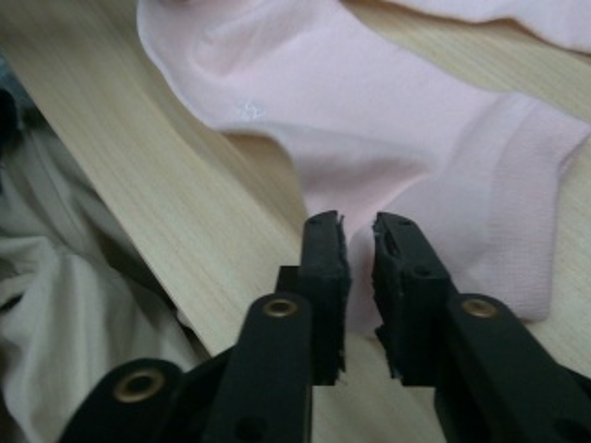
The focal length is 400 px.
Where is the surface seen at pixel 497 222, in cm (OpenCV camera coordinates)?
(5.4, 0.0, 10.3)

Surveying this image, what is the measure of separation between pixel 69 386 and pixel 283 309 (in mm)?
143

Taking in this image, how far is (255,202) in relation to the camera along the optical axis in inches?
5.65

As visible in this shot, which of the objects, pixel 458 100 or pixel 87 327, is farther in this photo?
pixel 87 327

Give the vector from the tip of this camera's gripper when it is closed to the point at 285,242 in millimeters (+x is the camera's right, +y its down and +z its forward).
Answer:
(-20, 1, 25)

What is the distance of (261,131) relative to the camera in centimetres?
13.2

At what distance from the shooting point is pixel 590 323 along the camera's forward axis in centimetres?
11.1

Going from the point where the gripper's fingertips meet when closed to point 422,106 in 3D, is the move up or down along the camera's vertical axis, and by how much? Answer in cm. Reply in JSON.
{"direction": "up", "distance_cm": 4.7}

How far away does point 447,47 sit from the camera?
15.0 centimetres

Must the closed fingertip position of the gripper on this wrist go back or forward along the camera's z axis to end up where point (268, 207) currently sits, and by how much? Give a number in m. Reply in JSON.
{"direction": "forward", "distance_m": 0.030}

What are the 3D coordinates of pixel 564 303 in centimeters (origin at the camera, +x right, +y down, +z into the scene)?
(8.0, 2.5, 11.4)

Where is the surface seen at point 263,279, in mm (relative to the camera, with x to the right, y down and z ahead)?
(-10, 19, 134)

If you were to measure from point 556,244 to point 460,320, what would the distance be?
0.254ft

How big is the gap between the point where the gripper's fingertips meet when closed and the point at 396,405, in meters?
0.049

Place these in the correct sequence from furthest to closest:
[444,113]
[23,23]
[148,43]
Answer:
[23,23], [148,43], [444,113]

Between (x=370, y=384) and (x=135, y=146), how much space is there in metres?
0.123

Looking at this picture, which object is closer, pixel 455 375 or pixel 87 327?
pixel 455 375

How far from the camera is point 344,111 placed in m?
0.145

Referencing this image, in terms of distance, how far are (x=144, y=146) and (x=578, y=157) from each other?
0.514 feet

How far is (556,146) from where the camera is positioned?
0.385 feet

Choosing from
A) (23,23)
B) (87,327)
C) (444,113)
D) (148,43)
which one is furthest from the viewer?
(23,23)

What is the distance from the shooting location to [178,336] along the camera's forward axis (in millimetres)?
196

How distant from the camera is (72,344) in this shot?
0.571 ft

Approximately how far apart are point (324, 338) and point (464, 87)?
4.31 inches

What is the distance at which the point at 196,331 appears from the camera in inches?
5.23

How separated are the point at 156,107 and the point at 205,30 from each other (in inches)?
1.45

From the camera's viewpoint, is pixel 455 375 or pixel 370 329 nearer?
pixel 455 375
